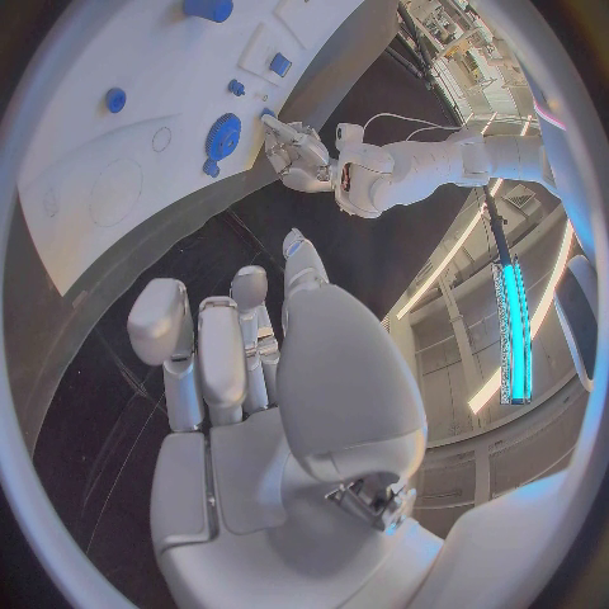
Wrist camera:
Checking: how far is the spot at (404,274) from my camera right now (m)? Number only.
1.176
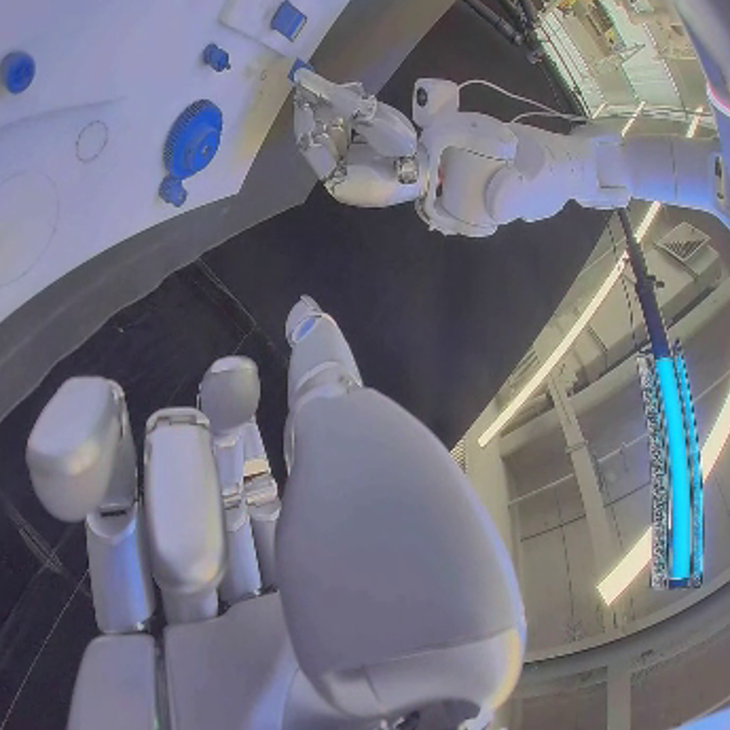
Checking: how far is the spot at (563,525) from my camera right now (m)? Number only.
2.168
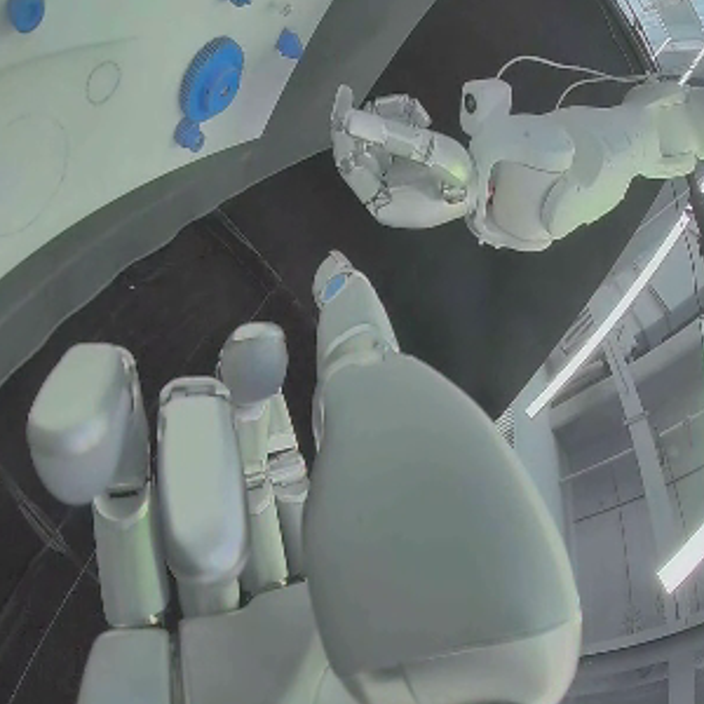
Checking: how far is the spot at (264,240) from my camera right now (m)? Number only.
0.955
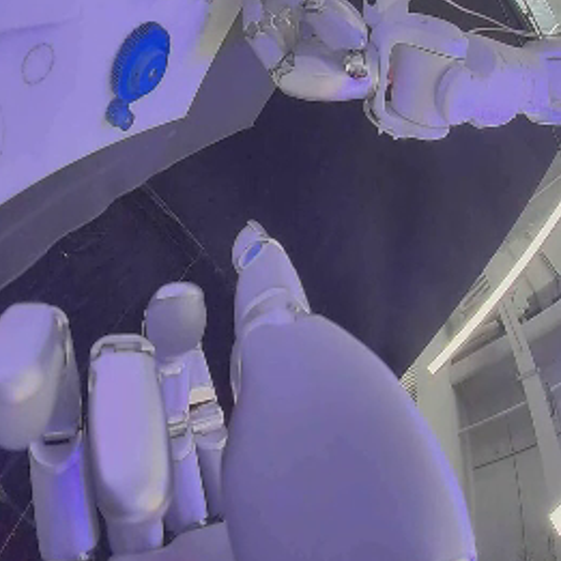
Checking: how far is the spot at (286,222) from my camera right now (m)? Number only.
1.112
